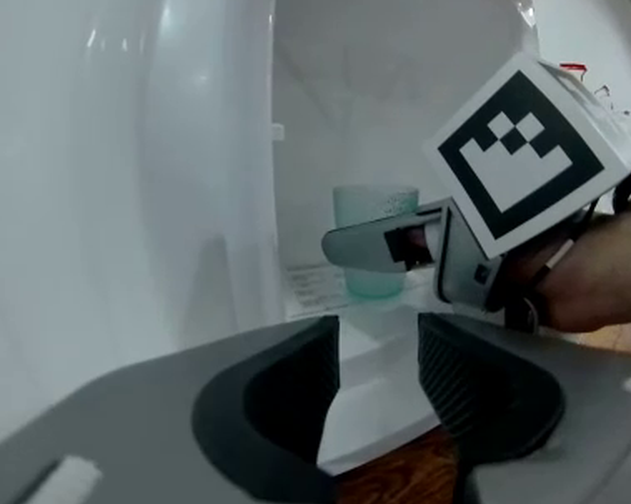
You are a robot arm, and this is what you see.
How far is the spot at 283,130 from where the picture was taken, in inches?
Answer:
The camera is 10 in from the spot at 283,130.
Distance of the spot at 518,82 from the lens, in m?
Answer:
Roughly 0.06 m from the viewpoint.
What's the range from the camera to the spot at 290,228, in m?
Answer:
Roughly 0.29 m from the viewpoint.
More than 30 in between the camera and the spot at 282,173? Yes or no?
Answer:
No.
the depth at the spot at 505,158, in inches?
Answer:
The spot at 505,158 sits about 3 in away.
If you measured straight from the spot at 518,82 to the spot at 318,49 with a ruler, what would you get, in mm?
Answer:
Roughly 250 mm.
